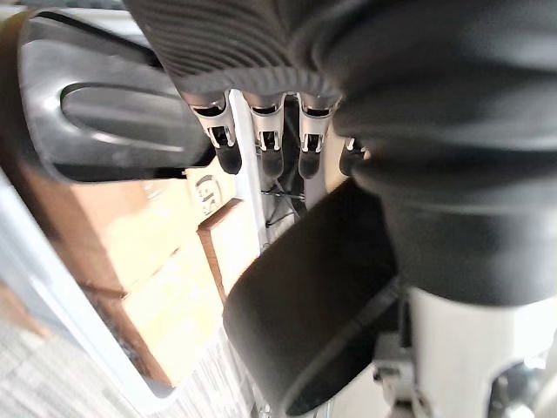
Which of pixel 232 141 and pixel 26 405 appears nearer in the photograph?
pixel 232 141

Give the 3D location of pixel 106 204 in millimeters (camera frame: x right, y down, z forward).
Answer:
(-190, -12, 276)

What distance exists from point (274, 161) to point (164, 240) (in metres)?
0.268

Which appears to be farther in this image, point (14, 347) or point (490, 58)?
point (14, 347)

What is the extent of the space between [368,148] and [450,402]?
0.069m

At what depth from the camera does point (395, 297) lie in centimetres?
9.6

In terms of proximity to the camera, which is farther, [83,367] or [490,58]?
[83,367]

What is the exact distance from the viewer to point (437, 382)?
70 mm

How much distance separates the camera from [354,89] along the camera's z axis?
0.186ft

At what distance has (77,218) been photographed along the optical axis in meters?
0.262

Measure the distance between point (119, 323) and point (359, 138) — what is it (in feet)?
1.317

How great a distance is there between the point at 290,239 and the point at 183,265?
358 millimetres

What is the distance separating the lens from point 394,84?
0.049 meters

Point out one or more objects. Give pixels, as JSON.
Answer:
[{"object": "housing", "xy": [114, 122]}]

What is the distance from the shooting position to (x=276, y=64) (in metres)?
0.074

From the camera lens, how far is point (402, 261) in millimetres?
60

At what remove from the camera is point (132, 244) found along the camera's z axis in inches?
12.59

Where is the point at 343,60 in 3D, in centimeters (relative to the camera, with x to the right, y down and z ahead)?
(1.1, -3.2, 5.4)
